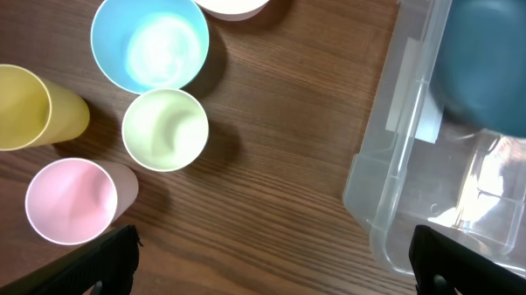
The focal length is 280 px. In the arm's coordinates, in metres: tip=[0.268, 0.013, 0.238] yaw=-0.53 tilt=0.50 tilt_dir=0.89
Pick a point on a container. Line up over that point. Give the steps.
Container: at (449, 176)
Where the gripper would land: (258, 173)
Error right in the image ≈ 0.248 m
Error up in the image ≈ -0.003 m
Image right, in the arm's axes = (cos(yaw), sin(yaw)) = (cos(-0.53), sin(-0.53)) = (0.863, -0.506)
Image up, in the arm's axes = (-sin(yaw), cos(yaw)) = (0.506, 0.863)
Move = error right · image right + error up · image up = 0.248 · (0.863, -0.506) + (-0.003) · (0.506, 0.863) = (0.213, -0.128) m
Target = tip + move = (0.268, 0.013) + (0.213, -0.128) = (0.481, -0.115) m
Distance to move = √(0.213² + (-0.128)²) = 0.249 m
Lined up before moving (within 0.02 m)? 0.249 ≥ 0.02, so no
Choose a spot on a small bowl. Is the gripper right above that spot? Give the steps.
Small bowl: at (150, 42)
Where the gripper would land: (258, 173)
Error right in the image ≈ -0.131 m
Error up in the image ≈ 0.155 m
Image right, in the arm's axes = (cos(yaw), sin(yaw)) = (cos(-0.53), sin(-0.53)) = (0.863, -0.506)
Image up, in the arm's axes = (-sin(yaw), cos(yaw)) = (0.506, 0.863)
Move = error right · image right + error up · image up = -0.131 · (0.863, -0.506) + 0.155 · (0.506, 0.863) = (-0.035, 0.200) m
Target = tip + move = (0.268, 0.013) + (-0.035, 0.200) = (0.233, 0.213) m
Distance to move = √((-0.035)² + 0.200²) = 0.203 m
Lined up (within 0.02 m)? 0.203 ≥ 0.02, so no
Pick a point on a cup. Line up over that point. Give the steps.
Cup: at (42, 112)
Where the gripper would land: (258, 173)
Error right in the image ≈ -0.252 m
Error up in the image ≈ 0.069 m
Image right, in the arm's axes = (cos(yaw), sin(yaw)) = (cos(-0.53), sin(-0.53)) = (0.863, -0.506)
Image up, in the arm's axes = (-sin(yaw), cos(yaw)) = (0.506, 0.863)
Move = error right · image right + error up · image up = -0.252 · (0.863, -0.506) + 0.069 · (0.506, 0.863) = (-0.183, 0.187) m
Target = tip + move = (0.268, 0.013) + (-0.183, 0.187) = (0.085, 0.200) m
Distance to move = √((-0.183)² + 0.187²) = 0.262 m
Lined up before moving (within 0.02 m)? 0.262 ≥ 0.02, so no
